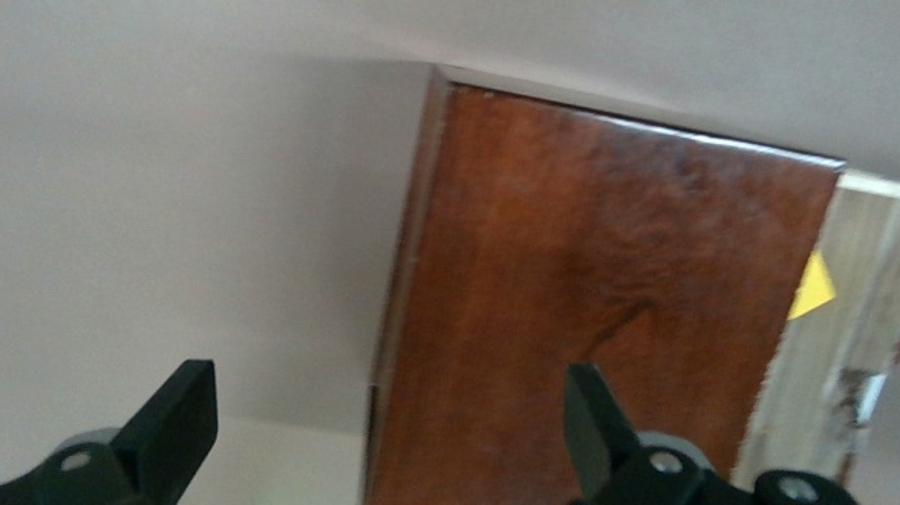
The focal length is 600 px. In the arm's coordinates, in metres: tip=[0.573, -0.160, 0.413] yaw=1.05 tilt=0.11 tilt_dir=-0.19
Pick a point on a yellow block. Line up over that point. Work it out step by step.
Yellow block: pixel (815, 291)
Where the gripper would land: (401, 151)
Error right in the image ≈ 0.304 m
Error up in the image ≈ -0.085 m
Image right, in the arm's axes = (cos(yaw), sin(yaw)) = (cos(1.05), sin(1.05)) = (0.498, 0.867)
Image up, in the arm's axes = (-sin(yaw), cos(yaw)) = (-0.867, 0.498)
Move = error right · image right + error up · image up = 0.304 · (0.498, 0.867) + (-0.085) · (-0.867, 0.498) = (0.225, 0.221) m
Target = tip + move = (0.573, -0.160) + (0.225, 0.221) = (0.798, 0.061) m
Distance to move = √(0.225² + 0.221²) = 0.315 m
Lined up before the move (within 0.02 m)? 0.315 ≥ 0.02, so no
